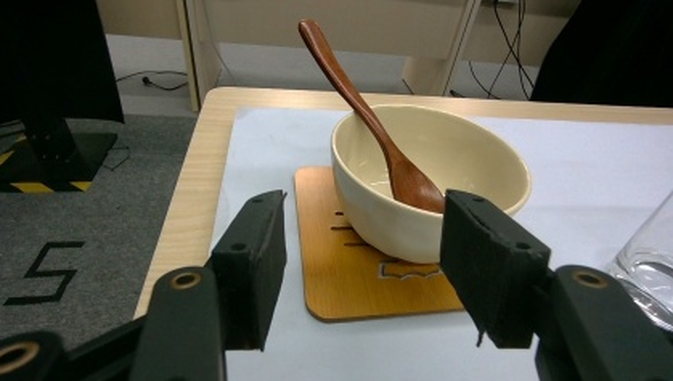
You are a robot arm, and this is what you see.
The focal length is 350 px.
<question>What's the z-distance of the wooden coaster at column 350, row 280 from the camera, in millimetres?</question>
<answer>213 mm</answer>
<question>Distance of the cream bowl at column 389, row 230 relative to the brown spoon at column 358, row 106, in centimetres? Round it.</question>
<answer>9 cm</answer>
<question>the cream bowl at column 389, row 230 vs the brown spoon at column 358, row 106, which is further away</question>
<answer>the brown spoon</answer>
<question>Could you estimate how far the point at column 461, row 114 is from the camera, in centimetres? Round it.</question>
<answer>46 cm</answer>
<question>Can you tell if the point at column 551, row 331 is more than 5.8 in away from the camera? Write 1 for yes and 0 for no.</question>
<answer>0</answer>
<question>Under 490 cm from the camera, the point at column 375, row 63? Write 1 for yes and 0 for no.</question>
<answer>1</answer>
